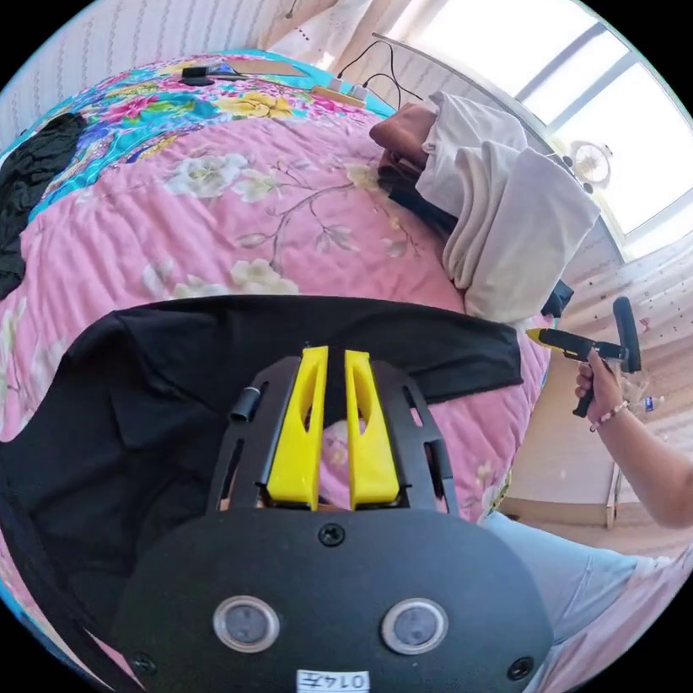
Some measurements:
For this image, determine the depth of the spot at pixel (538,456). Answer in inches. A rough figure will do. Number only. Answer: 52
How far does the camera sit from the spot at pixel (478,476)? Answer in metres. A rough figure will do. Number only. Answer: 0.38
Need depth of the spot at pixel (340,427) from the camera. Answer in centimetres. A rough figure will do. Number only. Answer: 31
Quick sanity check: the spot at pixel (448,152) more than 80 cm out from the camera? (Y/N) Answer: N
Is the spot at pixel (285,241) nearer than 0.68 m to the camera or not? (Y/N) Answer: Y
